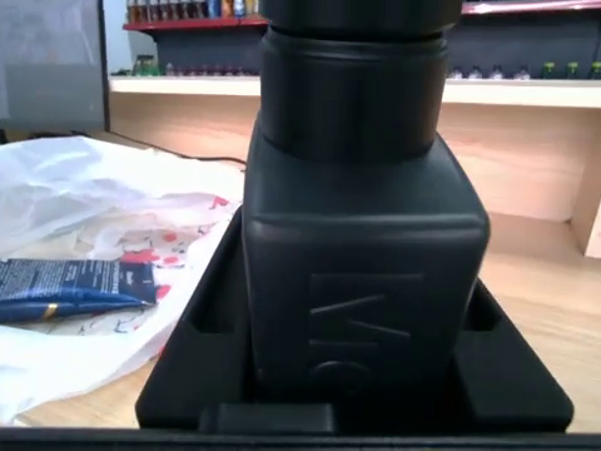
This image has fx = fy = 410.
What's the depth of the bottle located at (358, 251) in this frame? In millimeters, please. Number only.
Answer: 60
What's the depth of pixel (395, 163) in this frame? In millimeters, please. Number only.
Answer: 71
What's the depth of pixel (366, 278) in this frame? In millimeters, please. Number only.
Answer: 63
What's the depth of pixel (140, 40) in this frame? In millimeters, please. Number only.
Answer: 2501
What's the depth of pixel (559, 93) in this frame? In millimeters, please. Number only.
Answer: 422
